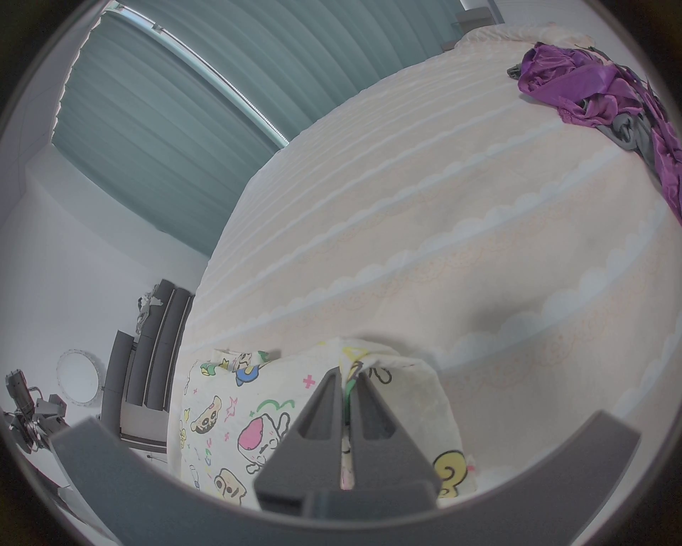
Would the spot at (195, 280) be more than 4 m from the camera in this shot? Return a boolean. false
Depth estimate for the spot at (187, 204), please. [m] 1.405 m
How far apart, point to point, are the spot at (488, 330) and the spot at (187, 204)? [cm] 219.0 cm
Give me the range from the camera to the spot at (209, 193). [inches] 55.5 in
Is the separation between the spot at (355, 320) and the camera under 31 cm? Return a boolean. true
